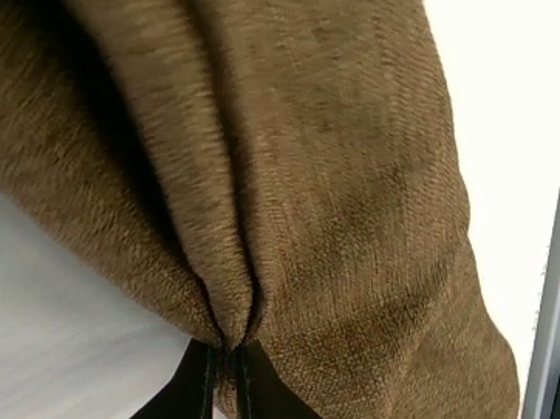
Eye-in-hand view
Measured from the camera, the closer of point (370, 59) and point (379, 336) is point (370, 59).
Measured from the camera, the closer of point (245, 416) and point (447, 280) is point (245, 416).
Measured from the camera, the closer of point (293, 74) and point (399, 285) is point (293, 74).
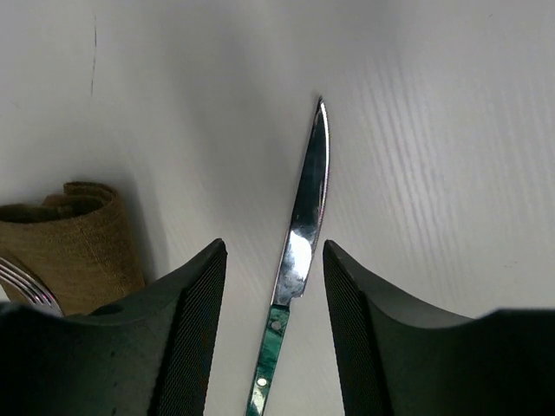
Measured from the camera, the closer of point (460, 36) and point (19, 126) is point (460, 36).
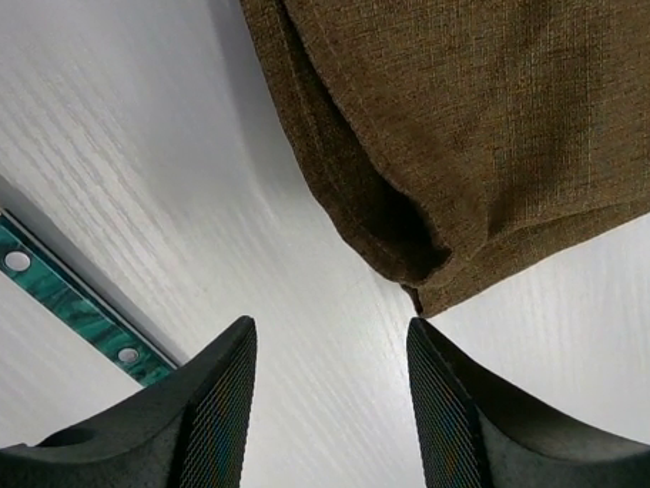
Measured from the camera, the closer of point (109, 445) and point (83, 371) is point (109, 445).
